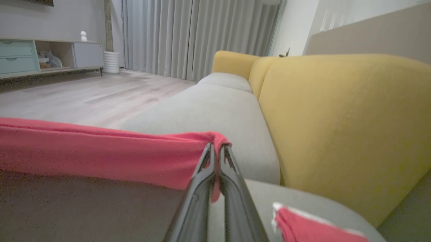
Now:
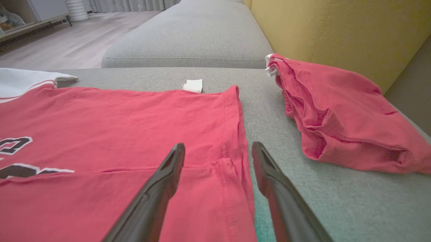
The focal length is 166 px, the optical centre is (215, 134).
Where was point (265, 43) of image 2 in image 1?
[269, 144]
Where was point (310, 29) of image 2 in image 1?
[313, 149]
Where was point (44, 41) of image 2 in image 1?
[72, 84]
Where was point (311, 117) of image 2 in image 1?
out of view
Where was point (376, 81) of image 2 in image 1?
[377, 206]
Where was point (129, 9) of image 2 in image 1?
[156, 72]
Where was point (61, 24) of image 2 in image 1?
[93, 72]
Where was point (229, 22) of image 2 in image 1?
[239, 116]
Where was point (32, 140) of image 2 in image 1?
out of view
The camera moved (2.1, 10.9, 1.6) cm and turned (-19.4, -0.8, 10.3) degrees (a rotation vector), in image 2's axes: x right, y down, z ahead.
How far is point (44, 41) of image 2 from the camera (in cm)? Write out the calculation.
Match in image 1: (72, 84)
Lens distortion: too large to triangulate
Depth ~ 173.4 cm
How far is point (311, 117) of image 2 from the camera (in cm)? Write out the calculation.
Match in image 1: out of view, so can't triangulate
Depth ~ 15.3 cm
